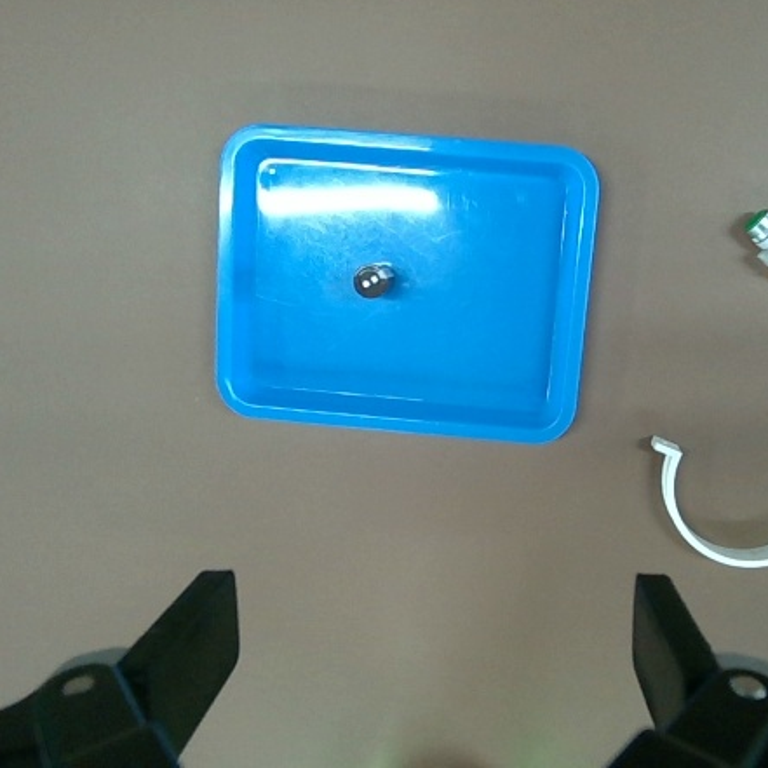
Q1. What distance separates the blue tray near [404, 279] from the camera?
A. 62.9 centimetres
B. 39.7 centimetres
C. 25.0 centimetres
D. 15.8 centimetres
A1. A

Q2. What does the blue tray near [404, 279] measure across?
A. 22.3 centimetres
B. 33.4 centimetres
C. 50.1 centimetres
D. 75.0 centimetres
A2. B

